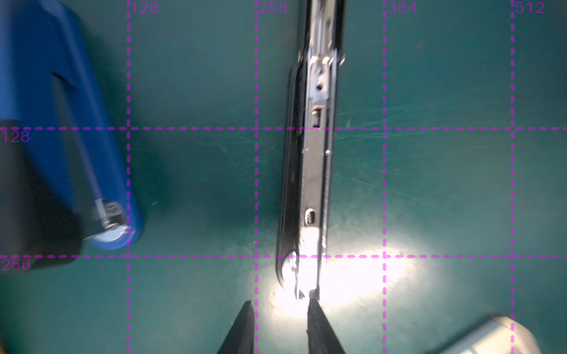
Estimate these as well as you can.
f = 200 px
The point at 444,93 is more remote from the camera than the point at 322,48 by 1.1 in.
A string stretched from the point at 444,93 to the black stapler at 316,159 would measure 4.3 in.
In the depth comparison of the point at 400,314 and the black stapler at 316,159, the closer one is the black stapler at 316,159.
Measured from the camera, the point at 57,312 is 6.2 in away.
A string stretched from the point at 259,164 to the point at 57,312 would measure 7.7 in.
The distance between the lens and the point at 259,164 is 5.8 in.
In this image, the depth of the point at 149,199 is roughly 5.9 in.
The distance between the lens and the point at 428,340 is 6.4 in.
